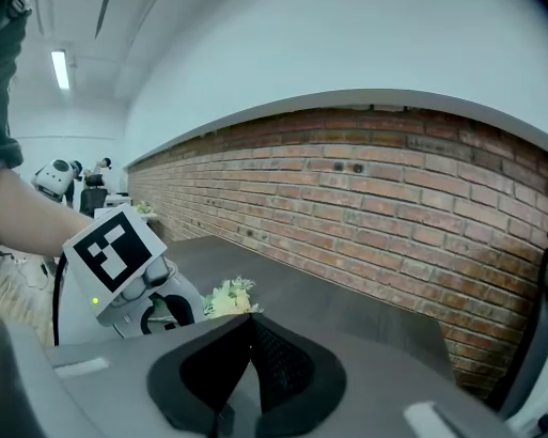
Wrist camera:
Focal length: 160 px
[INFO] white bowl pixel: Not in view.
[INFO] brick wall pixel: column 395, row 192
